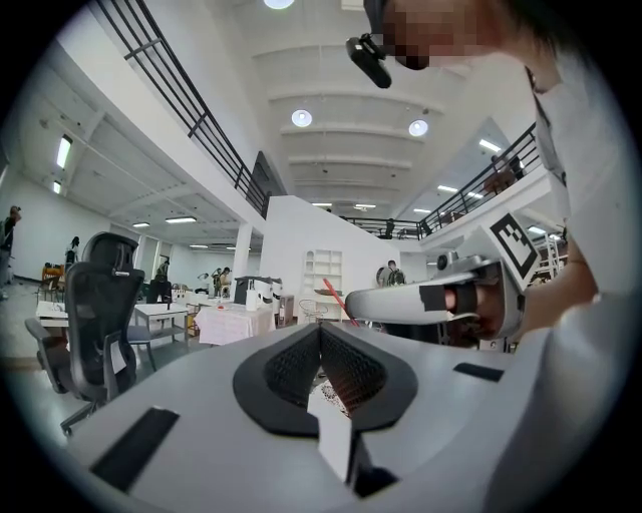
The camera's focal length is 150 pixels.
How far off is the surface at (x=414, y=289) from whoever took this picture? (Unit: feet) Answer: 0.3 ft
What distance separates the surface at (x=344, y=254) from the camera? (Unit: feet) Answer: 13.4 ft
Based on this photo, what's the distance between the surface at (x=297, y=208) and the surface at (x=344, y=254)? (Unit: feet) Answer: 6.5 ft
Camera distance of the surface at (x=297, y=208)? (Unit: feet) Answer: 14.7 ft
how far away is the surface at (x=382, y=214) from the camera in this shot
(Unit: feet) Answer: 23.0 ft
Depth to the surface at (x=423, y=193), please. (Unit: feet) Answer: 18.2 ft
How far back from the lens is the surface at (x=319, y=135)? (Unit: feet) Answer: 14.4 ft
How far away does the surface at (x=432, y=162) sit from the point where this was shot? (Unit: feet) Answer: 14.0 ft
